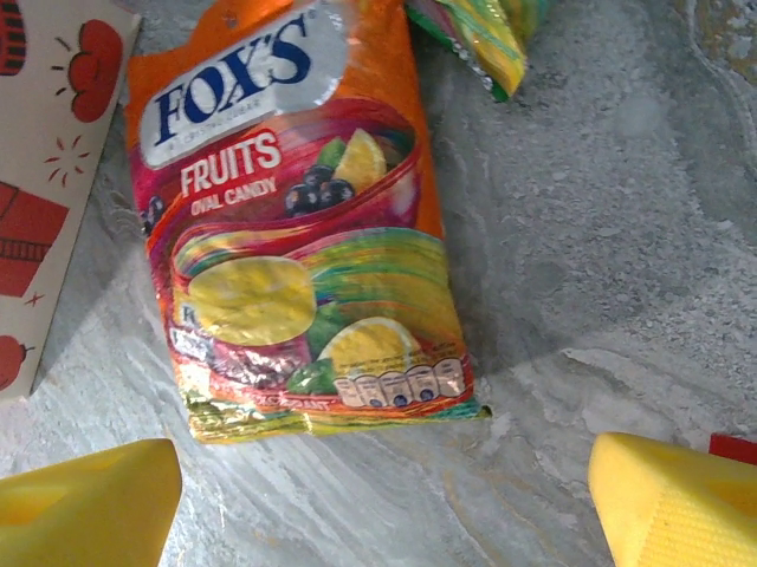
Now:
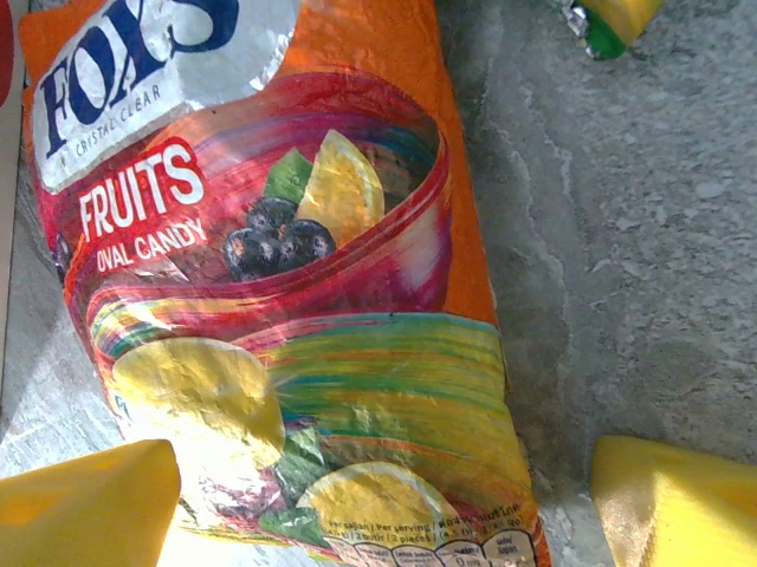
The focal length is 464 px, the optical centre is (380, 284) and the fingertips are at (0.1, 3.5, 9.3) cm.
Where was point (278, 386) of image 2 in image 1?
[313, 278]
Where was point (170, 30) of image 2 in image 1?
[271, 71]
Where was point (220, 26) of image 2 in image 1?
[300, 71]
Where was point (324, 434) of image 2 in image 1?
[342, 303]
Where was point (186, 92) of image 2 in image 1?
[277, 104]
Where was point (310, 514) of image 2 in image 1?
[327, 363]
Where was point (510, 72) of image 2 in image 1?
[456, 110]
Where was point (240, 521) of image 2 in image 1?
[271, 390]
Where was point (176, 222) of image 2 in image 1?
[258, 179]
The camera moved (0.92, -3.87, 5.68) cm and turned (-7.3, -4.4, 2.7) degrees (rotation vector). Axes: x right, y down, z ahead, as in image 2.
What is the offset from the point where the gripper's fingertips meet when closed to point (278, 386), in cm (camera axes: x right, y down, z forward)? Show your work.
In image 1: (313, 278)
Lens distortion: small
Without the rotation = (313, 278) rotated by (7.3, 4.4, -2.7) degrees = (347, 221)
Parallax in y = 221 - 386 = -165 px
Pixels from centre = 221 - 284 = -63 px
Depth = (focal length * move down - pixels from centre * move ahead) / parallax = (464 * (-3.87) - (-63) * 5.68) / (-165) = (-1795.68 - (-357.84)) / (-165) = -1437.84 / (-165) = 8.7 cm
Right of the camera = (x - centre x) * depth / focal length = (278 - 380) * 8.7 / 464 = -1.9 cm
Down from the camera = (y - centre y) * depth / focal length = (386 - 284) * 8.7 / 464 = 1.9 cm
From the fingertips = (right, down, depth) - fingertips = (-1.9, 1.9, 8.7) - (0.1, 3.5, 9.3) = (-2.0, -1.6, -0.6) cm
Between the fingers? maybe
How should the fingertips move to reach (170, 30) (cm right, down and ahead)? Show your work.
In image 1: (271, 71)
Lens distortion: small
Without the rotation = (271, 71) rotated by (7.3, 4.4, -2.7) degrees = (290, 4)
Parallax in x = 290 - 170 = 120 px
Pixels from centre = 290 - 380 = -90 px
Depth = (focal length * move right - pixels from centre * move ahead) / parallax = (464 * 0.92 - (-90) * 5.68) / 120 = (426.88 - (-511.2)) / 120 = 938.08 / 120 = 7.8 cm
Right of the camera = (x - centre x) * depth / focal length = (170 - 380) * 7.8 / 464 = -3.5 cm
Down from the camera = (y - centre y) * depth / focal length = (30 - 284) * 7.8 / 464 = -4.3 cm
From the fingertips = (right, down, depth) - fingertips = (-3.5, -4.3, 7.8) - (0.1, 3.5, 9.3) = (-3.6, -7.8, -1.5) cm
Between the fingers? no
